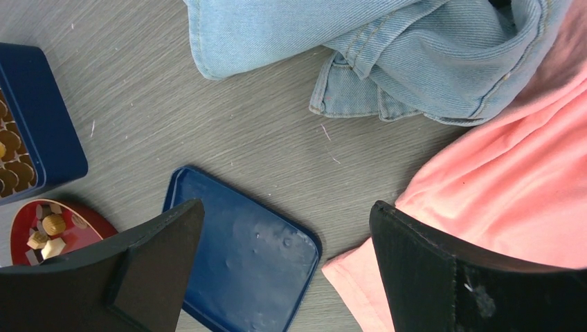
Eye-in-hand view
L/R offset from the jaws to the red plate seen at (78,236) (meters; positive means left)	+0.314
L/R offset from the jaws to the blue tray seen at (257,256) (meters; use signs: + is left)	+0.031
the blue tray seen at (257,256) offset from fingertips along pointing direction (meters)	0.052
